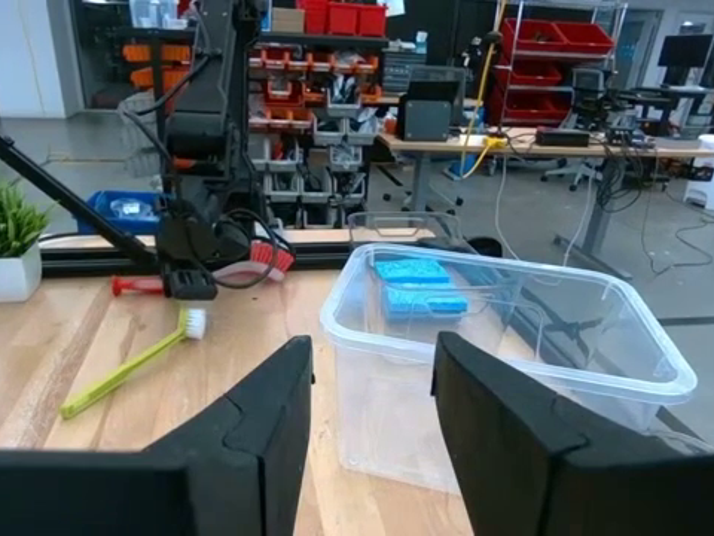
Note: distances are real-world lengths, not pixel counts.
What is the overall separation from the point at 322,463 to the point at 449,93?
224.8 cm

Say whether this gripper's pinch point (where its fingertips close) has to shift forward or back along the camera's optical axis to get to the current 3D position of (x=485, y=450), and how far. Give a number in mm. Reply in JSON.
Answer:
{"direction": "back", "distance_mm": 30}

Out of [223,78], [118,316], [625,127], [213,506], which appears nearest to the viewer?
[213,506]

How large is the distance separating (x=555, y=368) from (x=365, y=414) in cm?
14.7

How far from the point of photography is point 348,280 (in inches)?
16.38

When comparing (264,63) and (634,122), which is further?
(634,122)

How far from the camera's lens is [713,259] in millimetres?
3334

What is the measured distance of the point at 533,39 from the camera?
469.8 cm

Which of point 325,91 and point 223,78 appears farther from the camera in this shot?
point 325,91

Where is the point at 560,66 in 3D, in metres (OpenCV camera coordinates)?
(1.941, -1.942, 4.769)

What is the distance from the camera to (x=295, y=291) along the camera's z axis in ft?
2.343

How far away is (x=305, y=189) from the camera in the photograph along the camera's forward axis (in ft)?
7.928

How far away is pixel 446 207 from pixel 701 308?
1679mm

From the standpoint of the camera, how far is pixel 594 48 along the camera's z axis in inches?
184.13

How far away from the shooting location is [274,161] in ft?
7.441

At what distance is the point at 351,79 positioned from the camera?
223.4 cm

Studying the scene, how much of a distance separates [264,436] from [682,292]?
3348 millimetres

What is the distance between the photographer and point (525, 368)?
0.323 m

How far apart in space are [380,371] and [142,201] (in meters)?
2.419

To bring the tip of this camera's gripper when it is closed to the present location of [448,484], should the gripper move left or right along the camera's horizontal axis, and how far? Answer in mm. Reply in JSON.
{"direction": "right", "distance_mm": 72}

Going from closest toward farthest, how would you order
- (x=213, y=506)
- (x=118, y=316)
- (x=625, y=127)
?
(x=213, y=506) → (x=118, y=316) → (x=625, y=127)

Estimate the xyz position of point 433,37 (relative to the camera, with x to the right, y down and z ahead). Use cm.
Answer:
(70.9, -216.3, 458.4)

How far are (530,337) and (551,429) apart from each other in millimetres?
480

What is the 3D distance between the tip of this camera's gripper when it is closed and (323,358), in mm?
467

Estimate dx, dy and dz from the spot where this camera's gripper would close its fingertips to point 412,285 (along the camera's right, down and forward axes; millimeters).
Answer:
(55, -1, 402)

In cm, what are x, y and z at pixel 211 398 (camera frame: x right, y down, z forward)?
(-15.0, 13.4, 48.4)

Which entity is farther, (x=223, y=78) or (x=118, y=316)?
(x=118, y=316)
